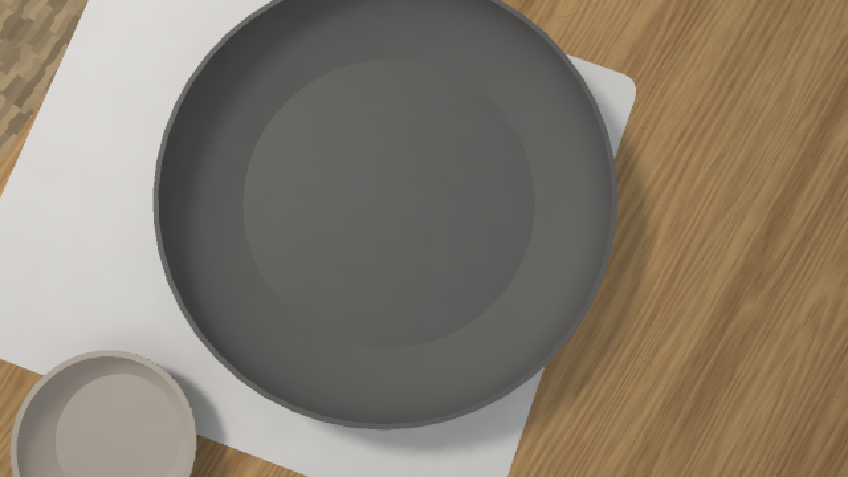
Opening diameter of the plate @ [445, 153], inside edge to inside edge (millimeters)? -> 227
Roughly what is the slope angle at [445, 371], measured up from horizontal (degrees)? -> 27
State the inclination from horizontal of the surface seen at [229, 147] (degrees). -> 24
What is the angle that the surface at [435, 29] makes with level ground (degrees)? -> 27
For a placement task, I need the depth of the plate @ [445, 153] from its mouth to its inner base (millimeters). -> 28
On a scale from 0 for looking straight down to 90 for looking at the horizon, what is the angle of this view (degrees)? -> 6
